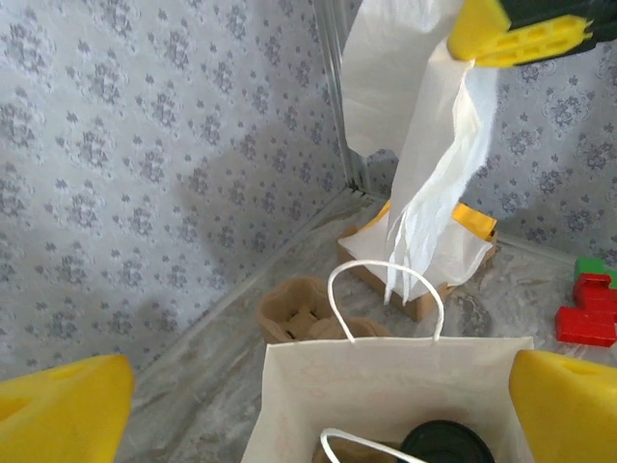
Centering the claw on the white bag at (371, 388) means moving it 5.3 centimetres right and 22.2 centimetres down.
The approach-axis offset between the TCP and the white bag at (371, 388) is 19.6 centimetres.
